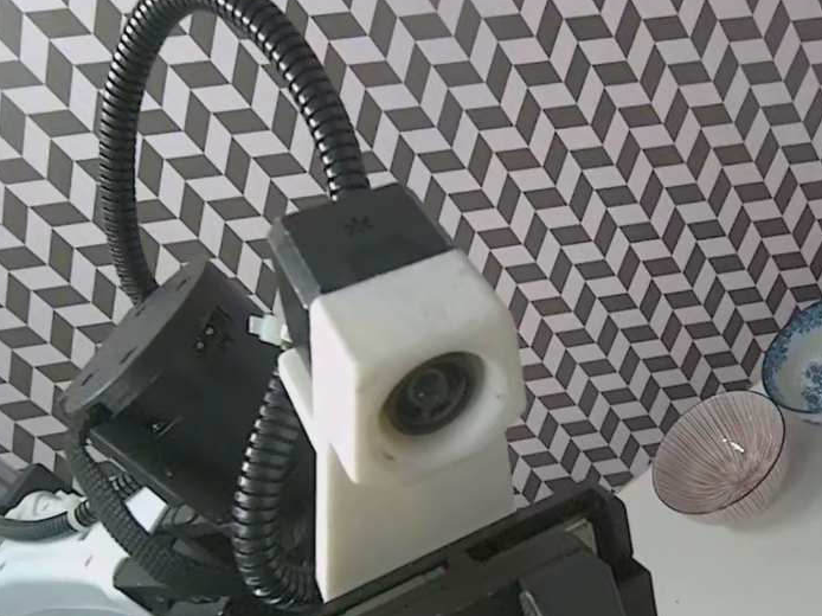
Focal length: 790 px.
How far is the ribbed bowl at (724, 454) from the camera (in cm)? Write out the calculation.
Real size ≈ 10.5 cm
Opposite edges: (654, 457), (788, 457)
Apparent size = 788 − 654 = 134 px
Depth = focal length × real size / apparent size = 790 × 10.5 / 134 = 61.9 cm
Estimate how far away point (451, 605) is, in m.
0.176
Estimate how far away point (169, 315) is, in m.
0.225
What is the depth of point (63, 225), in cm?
60.8
